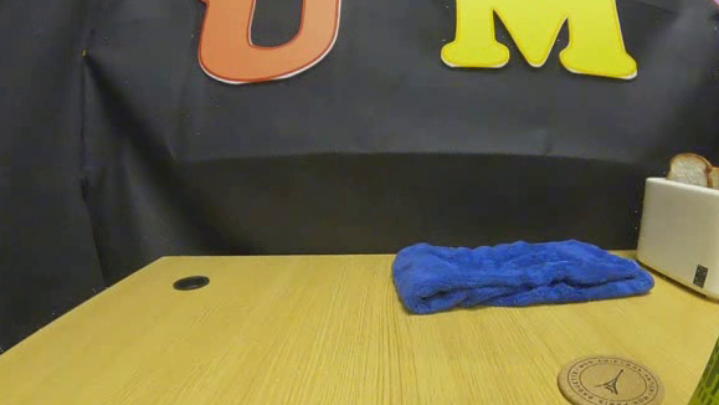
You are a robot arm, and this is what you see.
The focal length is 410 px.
In this image, is pixel (289,256) over 100 cm away from the camera? Write 1 for yes and 0 for no. 0
Kindly provide the distance between pixel (492,298) and pixel (140,189). [cm] 65.4 cm.
Which is at a greater distance from the camera, pixel (140,189) or pixel (124,291)? Pixel (140,189).
